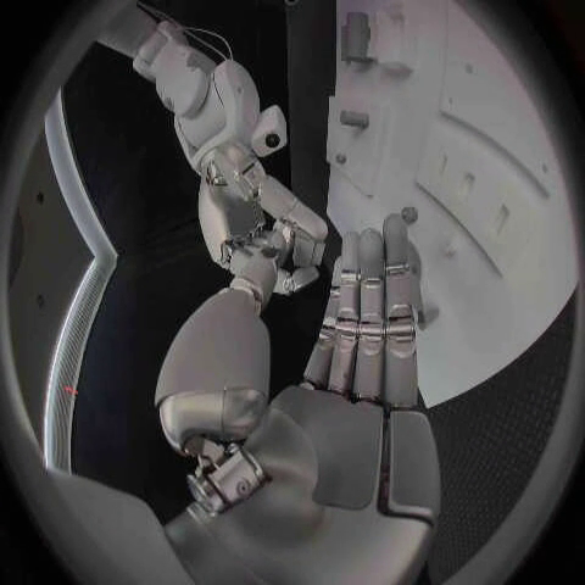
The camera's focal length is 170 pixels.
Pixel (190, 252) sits 115.4 cm from the camera.
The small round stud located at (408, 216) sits 15.0 cm from the camera.
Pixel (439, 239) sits 12.4 cm from the camera.
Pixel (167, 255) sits 119.3 cm from the camera.
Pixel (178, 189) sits 110.6 cm from the camera.
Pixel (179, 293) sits 95.8 cm from the camera.
